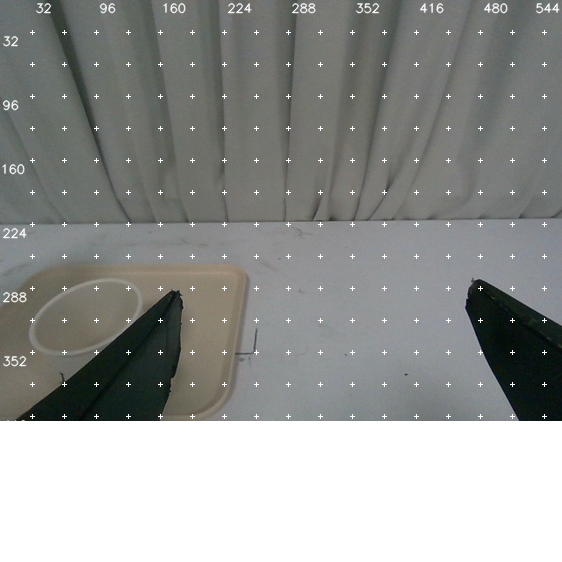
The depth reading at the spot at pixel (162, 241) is 58.0 centimeters.
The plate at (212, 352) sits 39.0 centimeters from the camera.
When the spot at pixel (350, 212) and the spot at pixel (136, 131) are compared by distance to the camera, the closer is the spot at pixel (136, 131).
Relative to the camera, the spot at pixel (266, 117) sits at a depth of 50.3 centimeters.
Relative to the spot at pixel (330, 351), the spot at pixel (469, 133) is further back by 13.0 centimeters.
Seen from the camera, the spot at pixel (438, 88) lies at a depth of 46.6 centimeters.
